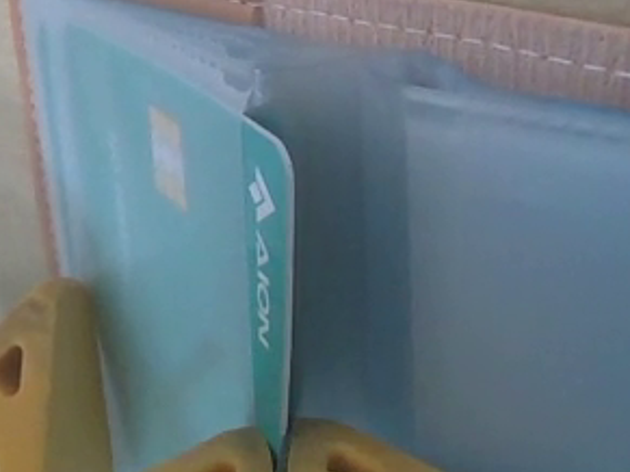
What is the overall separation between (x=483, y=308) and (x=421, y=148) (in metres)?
0.018

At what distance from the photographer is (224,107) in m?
0.095

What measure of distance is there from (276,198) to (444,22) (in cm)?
2.5

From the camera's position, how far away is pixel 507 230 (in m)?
0.084

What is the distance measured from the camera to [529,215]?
82mm

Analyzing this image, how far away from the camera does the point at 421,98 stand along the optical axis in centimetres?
8.5

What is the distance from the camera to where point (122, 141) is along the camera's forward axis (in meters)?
0.115

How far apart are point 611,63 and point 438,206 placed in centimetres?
2.5

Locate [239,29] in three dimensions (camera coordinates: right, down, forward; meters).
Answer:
(-0.009, -0.025, 0.100)

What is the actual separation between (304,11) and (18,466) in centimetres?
6.9

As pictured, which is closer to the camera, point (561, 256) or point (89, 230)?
point (561, 256)

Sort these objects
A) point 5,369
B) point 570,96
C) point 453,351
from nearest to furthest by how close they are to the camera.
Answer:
point 570,96
point 453,351
point 5,369

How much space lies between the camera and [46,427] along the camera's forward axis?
4.50 inches

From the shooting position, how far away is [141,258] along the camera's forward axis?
12.0 cm

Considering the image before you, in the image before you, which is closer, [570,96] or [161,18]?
[570,96]

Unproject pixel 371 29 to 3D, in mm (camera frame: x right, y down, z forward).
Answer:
(6, -21, 86)

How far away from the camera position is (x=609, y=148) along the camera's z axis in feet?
0.239

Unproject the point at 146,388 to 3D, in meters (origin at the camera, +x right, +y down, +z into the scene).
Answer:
(-0.025, 0.023, 0.128)

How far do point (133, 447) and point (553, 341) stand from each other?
0.248 ft

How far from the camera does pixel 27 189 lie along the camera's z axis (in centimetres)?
16.0

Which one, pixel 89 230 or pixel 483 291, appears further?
pixel 89 230

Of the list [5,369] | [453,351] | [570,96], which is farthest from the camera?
[5,369]
